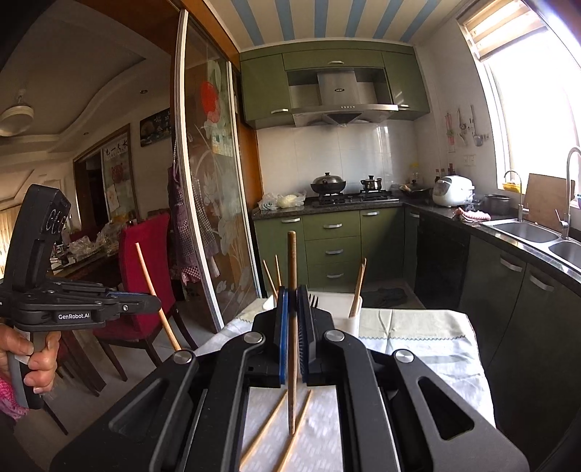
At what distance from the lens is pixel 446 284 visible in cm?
109.3

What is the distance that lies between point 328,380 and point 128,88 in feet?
11.459

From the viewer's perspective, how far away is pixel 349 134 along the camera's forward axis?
2.093 metres

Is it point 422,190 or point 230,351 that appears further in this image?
point 422,190

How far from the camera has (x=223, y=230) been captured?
1.325m

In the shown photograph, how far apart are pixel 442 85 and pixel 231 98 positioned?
1883 mm

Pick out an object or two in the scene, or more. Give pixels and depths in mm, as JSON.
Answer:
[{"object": "wall poster", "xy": [115, 149], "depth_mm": 2380}, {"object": "range hood", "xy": [338, 89], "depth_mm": 1698}]

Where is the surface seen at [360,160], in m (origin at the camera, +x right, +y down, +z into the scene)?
(0.747, -0.825, 2.150)

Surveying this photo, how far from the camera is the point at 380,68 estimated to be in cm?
150.7

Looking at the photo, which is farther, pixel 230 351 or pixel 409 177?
pixel 409 177

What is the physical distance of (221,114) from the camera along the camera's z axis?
1.323 meters

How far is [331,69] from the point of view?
160.9 centimetres

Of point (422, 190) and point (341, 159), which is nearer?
point (422, 190)

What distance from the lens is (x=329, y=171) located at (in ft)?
7.267

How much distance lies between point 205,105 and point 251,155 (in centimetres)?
96.5

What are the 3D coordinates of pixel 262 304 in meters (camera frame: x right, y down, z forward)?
(-0.078, 0.192, 0.644)

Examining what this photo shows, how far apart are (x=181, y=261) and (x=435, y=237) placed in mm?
1617

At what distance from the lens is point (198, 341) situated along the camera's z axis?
4.936ft
